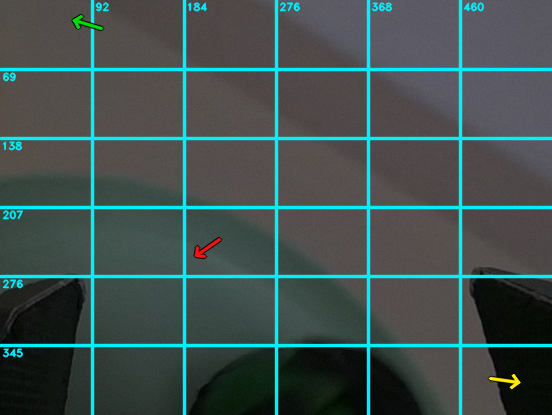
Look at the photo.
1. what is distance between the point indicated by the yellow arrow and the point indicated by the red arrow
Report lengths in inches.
5.5in.
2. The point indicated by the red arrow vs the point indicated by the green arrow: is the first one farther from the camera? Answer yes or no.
No.
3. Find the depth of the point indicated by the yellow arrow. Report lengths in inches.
3.5in.
